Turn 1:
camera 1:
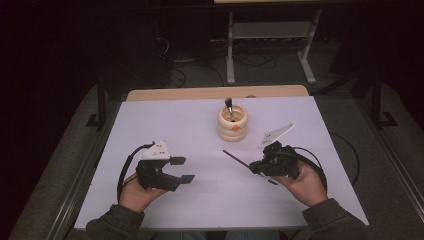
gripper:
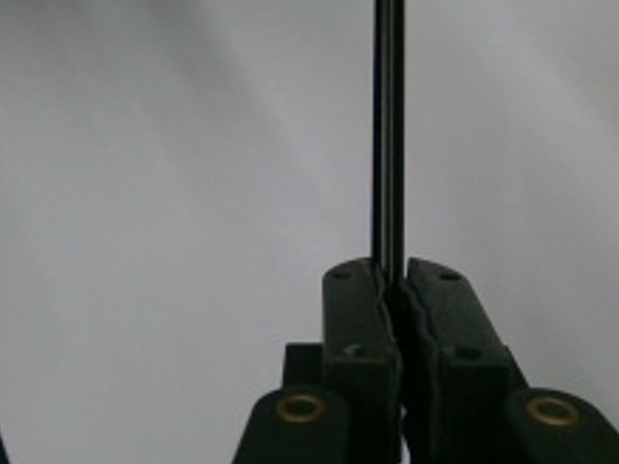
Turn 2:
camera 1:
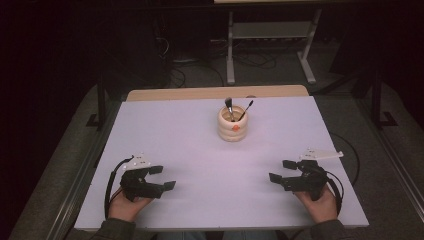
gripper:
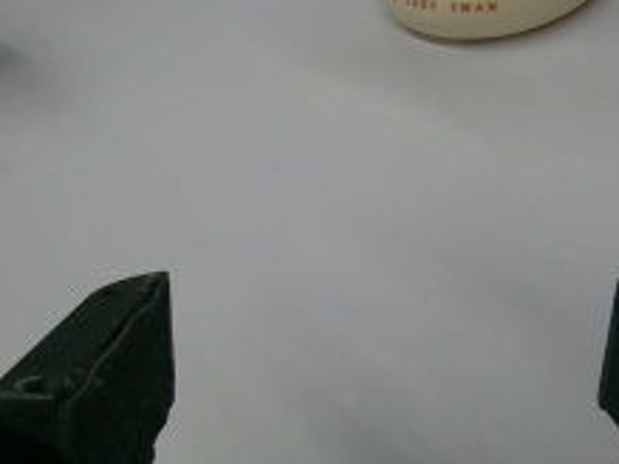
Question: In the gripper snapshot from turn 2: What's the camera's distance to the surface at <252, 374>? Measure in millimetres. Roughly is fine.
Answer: 175mm

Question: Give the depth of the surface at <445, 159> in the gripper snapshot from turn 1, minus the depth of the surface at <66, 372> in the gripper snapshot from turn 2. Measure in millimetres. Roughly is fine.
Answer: 152mm

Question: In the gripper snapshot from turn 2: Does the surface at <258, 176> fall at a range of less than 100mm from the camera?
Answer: no

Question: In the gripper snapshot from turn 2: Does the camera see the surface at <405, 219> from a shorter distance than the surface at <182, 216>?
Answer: yes

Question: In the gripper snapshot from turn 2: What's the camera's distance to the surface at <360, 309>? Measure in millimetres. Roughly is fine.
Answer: 177mm

